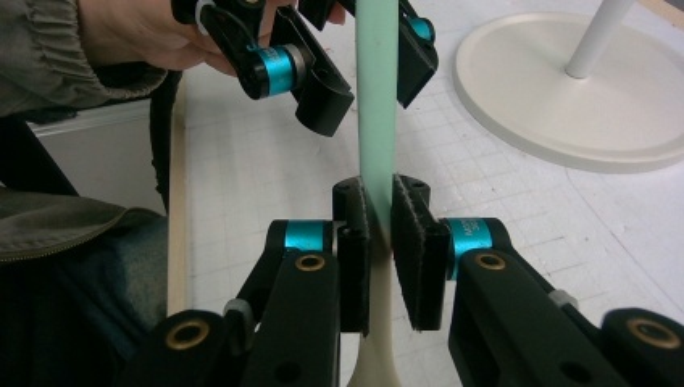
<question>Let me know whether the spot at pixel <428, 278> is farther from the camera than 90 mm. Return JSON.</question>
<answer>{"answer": false}</answer>
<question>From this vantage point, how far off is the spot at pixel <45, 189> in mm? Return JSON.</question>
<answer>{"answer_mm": 404}</answer>
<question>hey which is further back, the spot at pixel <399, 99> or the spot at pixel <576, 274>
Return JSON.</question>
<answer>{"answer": "spot at pixel <576, 274>"}</answer>
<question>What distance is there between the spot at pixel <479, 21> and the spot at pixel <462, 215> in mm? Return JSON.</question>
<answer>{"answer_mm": 260}</answer>
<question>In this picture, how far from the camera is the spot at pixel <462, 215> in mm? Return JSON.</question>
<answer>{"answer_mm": 240}</answer>
